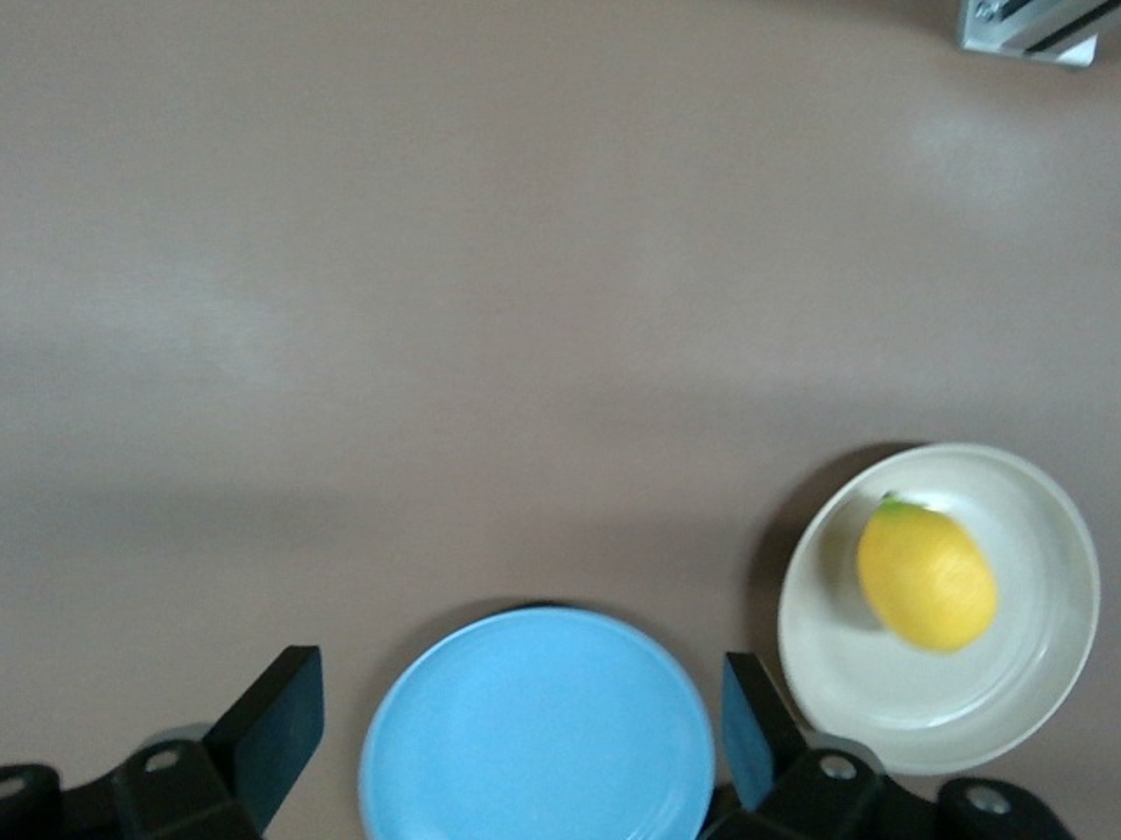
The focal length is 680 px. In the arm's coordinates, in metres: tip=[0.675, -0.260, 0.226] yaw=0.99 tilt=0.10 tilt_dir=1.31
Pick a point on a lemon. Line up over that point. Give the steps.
Lemon: at (929, 581)
Going straight down, the gripper lands at: (511, 513)
Offset right in the picture ≈ 0.212 m
Offset up in the picture ≈ -0.031 m
Picture right, in the arm's axes = (cos(yaw), sin(yaw)) = (cos(0.99), sin(0.99)) = (0.549, 0.836)
Picture up, in the arm's axes = (-sin(yaw), cos(yaw)) = (-0.836, 0.549)
Move = offset right * picture right + offset up * picture up = 0.212 * (0.549, 0.836) + (-0.031) * (-0.836, 0.549) = (0.142, 0.160) m
New position = tip + move = (0.675, -0.260) + (0.142, 0.160) = (0.817, -0.100) m
Distance to move = sqrt(0.142^2 + 0.160^2) = 0.214 m
Lined up before the move (within 0.02 m)? 0.214 >= 0.02, so no
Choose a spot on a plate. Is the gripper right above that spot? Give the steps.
Plate: at (936, 713)
Going straight down, the gripper lands at: (511, 513)
Offset right in the picture ≈ 0.255 m
Offset up in the picture ≈ -0.130 m
Picture right, in the arm's axes = (cos(yaw), sin(yaw)) = (cos(0.99), sin(0.99)) = (0.549, 0.836)
Picture up, in the arm's axes = (-sin(yaw), cos(yaw)) = (-0.836, 0.549)
Move = offset right * picture right + offset up * picture up = 0.255 * (0.549, 0.836) + (-0.130) * (-0.836, 0.549) = (0.249, 0.142) m
New position = tip + move = (0.675, -0.260) + (0.249, 0.142) = (0.924, -0.118) m
Distance to move = sqrt(0.249^2 + 0.142^2) = 0.287 m
Lined up (within 0.02 m)? 0.287 >= 0.02, so no
